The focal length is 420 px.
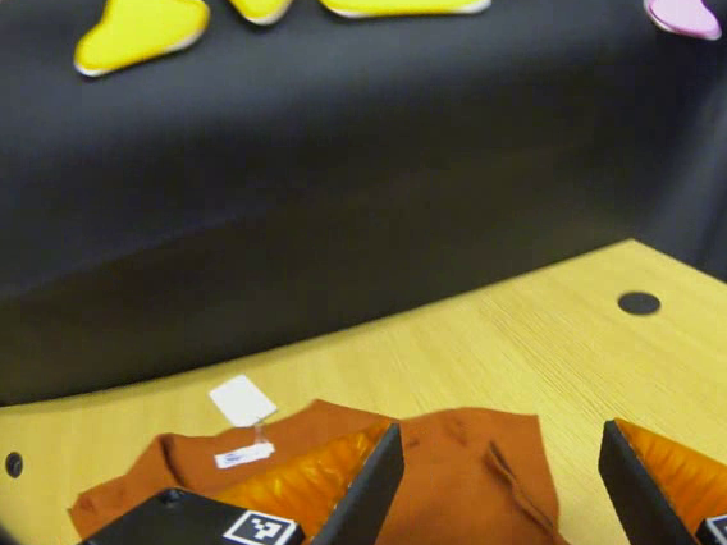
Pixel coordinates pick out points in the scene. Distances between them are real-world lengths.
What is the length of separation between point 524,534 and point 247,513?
0.202m

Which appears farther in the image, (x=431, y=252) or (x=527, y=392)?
(x=431, y=252)

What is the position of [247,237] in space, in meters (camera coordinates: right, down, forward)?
(-0.104, -0.033, 0.352)

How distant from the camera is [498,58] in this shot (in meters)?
0.303

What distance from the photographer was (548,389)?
12.00 inches

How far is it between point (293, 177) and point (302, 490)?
28.1cm

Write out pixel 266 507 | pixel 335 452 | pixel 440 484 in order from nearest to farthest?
pixel 266 507, pixel 335 452, pixel 440 484

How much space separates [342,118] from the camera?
1.032ft

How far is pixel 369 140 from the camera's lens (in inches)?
12.81

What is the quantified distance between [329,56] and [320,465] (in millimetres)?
310

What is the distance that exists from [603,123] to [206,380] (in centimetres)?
54.1

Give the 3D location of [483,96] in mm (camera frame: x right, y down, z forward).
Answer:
(95, -178, 321)

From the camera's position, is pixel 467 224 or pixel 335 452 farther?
pixel 467 224

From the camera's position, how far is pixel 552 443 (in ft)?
0.833

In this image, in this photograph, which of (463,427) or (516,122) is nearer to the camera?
(463,427)

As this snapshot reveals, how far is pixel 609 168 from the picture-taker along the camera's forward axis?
403 millimetres

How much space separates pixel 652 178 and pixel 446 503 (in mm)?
500

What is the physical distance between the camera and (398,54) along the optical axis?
295 millimetres

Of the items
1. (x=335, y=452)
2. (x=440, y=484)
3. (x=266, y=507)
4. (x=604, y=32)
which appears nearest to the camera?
(x=266, y=507)

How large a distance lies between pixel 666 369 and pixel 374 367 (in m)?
0.273

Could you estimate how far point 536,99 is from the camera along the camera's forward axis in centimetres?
33.4

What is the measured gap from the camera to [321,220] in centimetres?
35.6

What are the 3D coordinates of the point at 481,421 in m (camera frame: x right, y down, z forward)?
(0.083, 0.130, 0.283)
